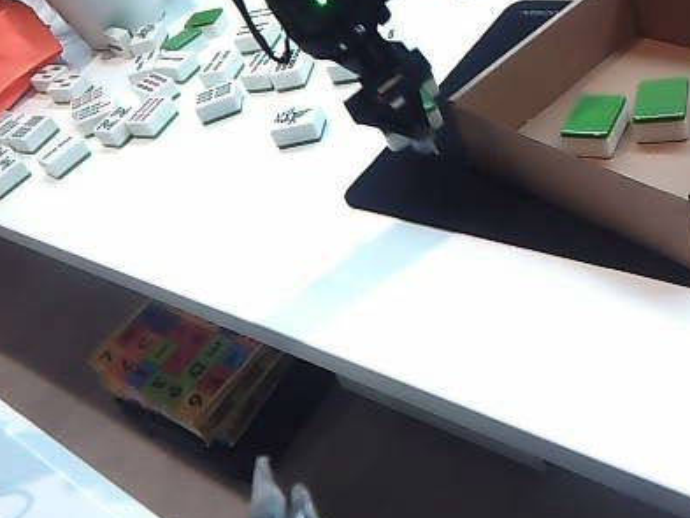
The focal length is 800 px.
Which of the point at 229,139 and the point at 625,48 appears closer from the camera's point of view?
the point at 625,48

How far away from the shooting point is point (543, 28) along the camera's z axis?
576 millimetres

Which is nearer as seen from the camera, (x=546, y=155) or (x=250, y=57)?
(x=546, y=155)

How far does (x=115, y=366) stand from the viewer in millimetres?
1522

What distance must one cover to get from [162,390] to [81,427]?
340 mm

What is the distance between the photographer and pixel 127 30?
1.046 metres

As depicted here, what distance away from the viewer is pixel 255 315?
0.572 m

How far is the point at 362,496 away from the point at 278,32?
79.5cm

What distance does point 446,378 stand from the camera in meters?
0.471

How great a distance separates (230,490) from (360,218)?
94.2 centimetres

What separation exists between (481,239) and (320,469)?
95.5 cm

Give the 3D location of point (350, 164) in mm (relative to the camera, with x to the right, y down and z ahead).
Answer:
(4, -79, 658)

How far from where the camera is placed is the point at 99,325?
73.74 inches

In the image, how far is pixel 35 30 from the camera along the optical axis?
1.055m

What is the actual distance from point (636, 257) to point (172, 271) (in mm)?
356

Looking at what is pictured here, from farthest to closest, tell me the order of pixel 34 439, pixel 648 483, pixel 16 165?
pixel 16 165 → pixel 34 439 → pixel 648 483

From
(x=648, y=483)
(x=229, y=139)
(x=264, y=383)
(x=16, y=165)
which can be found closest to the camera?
(x=648, y=483)

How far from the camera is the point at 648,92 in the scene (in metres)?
0.542

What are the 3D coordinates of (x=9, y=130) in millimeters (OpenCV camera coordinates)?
(-394, -151, 942)

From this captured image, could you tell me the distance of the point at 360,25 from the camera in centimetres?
48.9

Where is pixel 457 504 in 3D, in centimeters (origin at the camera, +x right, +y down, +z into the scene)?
(17.4, 37.9, 126.7)

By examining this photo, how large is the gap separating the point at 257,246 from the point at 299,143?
0.413 ft

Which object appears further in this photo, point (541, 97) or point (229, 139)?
point (229, 139)
